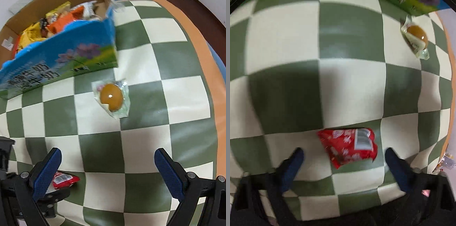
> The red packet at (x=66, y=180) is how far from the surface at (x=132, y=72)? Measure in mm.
224
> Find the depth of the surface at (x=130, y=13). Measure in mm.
216
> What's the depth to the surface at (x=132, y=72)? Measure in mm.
201
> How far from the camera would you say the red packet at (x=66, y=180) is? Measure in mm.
183
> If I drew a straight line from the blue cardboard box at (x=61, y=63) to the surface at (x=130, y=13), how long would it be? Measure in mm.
205
